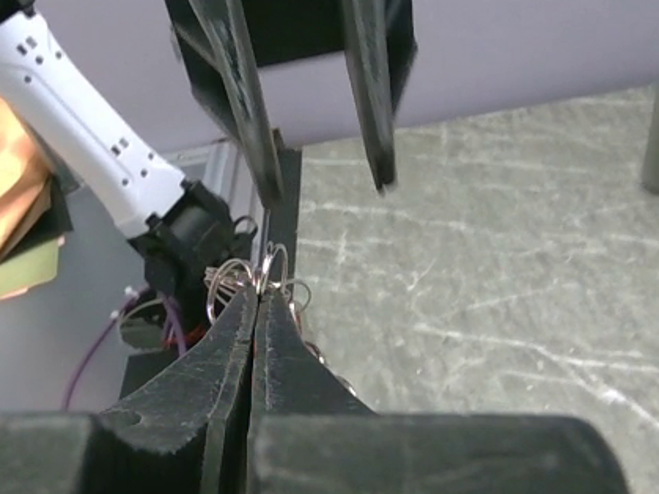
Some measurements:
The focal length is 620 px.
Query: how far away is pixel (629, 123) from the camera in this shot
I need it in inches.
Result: about 27.9 inches
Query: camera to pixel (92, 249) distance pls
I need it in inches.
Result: about 29.5 inches
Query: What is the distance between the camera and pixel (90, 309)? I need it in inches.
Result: about 26.7 inches
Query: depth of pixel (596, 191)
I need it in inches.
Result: about 25.5 inches
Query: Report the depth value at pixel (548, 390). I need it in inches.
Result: about 20.1 inches
